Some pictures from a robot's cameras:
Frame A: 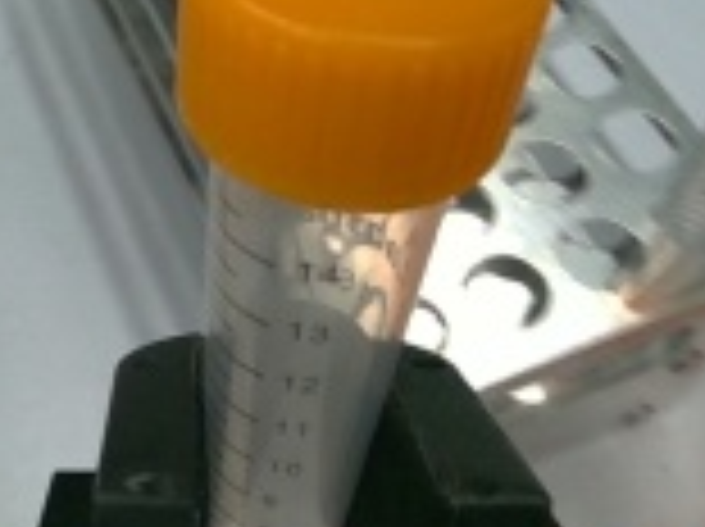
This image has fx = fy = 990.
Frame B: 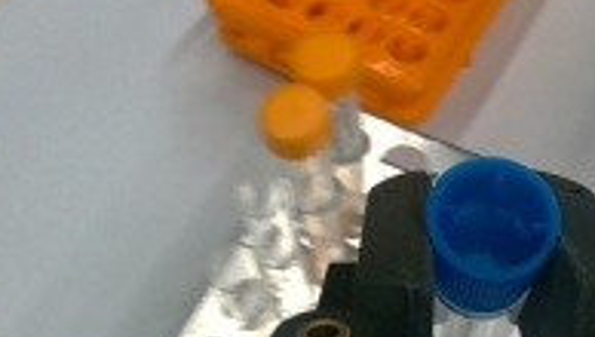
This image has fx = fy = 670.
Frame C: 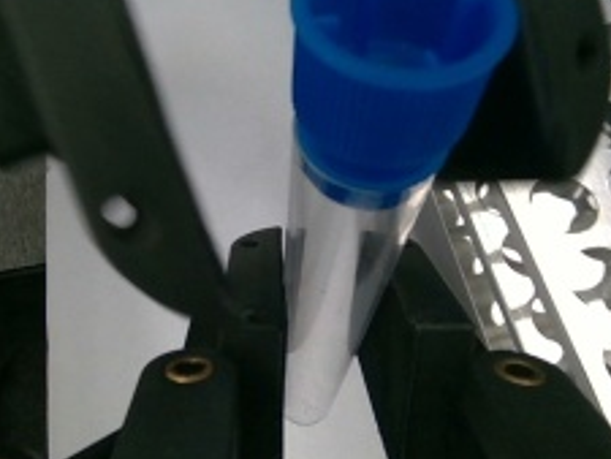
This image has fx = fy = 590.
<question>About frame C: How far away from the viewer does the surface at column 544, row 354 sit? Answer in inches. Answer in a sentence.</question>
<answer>Its depth is about 6.9 in.</answer>
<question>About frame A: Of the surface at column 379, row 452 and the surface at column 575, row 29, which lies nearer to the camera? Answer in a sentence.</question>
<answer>The surface at column 379, row 452 is nearer.</answer>
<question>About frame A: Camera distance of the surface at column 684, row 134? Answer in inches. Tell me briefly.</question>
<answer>Roughly 9.5 in from the viewpoint.</answer>
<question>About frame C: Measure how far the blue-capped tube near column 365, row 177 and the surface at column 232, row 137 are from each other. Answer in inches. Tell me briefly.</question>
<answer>Around 9.3 in.</answer>
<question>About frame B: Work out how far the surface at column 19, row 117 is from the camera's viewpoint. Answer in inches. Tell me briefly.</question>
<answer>Maybe 14.5 in.</answer>
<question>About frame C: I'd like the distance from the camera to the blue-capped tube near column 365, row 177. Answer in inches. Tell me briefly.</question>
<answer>2.0 in.</answer>
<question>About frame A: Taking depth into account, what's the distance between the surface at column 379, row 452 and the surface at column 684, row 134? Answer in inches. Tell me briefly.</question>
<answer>approx 6.9 in</answer>
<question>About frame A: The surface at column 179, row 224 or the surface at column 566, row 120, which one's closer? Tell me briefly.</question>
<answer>The surface at column 566, row 120.</answer>
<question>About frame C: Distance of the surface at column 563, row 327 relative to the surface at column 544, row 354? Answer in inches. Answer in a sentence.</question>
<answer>They're about 0.7 in apart.</answer>
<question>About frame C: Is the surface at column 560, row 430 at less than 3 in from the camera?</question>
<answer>Yes</answer>
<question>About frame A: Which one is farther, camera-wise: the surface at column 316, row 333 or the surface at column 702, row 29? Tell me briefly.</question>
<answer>the surface at column 702, row 29</answer>
